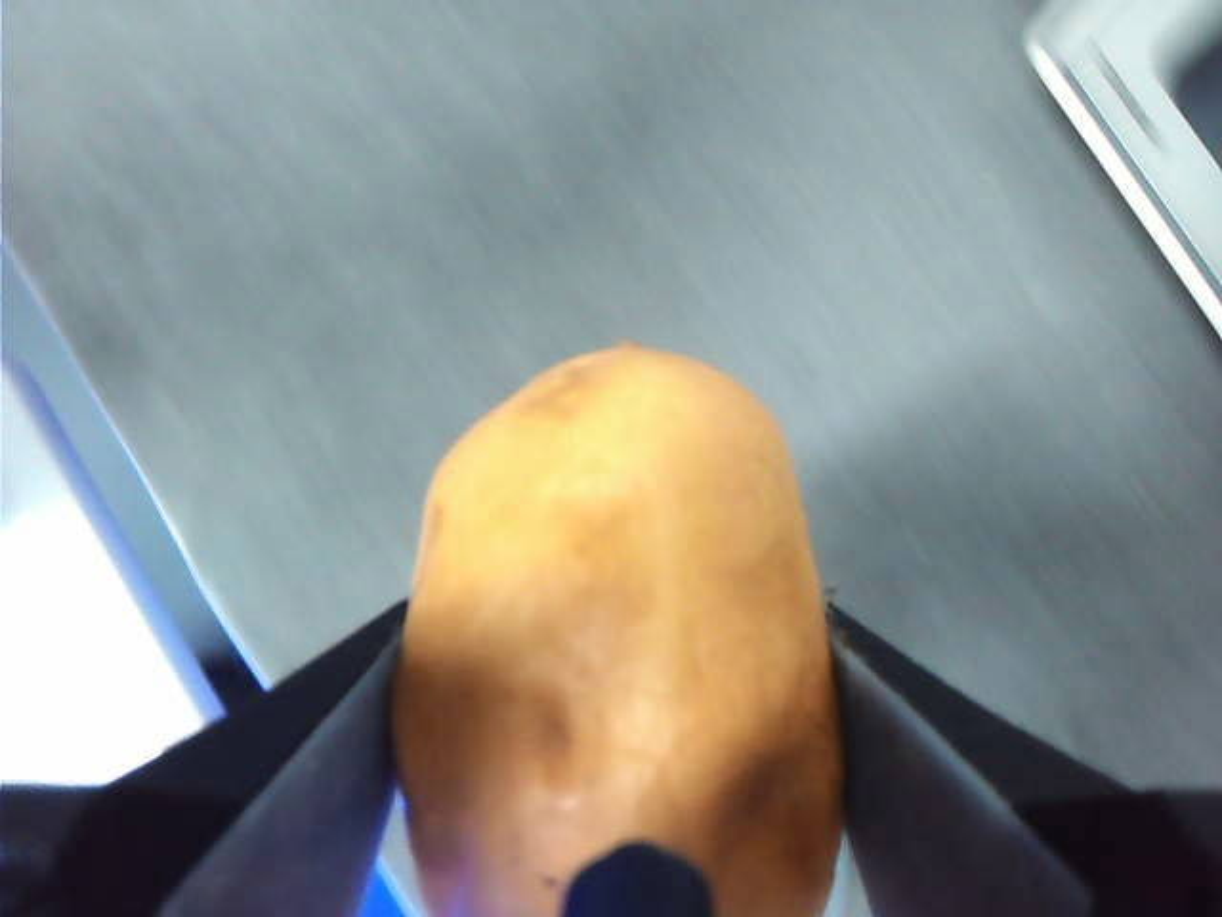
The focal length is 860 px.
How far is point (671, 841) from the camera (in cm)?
8.3
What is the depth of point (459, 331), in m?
0.370
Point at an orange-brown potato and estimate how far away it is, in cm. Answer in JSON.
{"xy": [613, 679], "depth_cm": 8.8}
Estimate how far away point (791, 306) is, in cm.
37.2
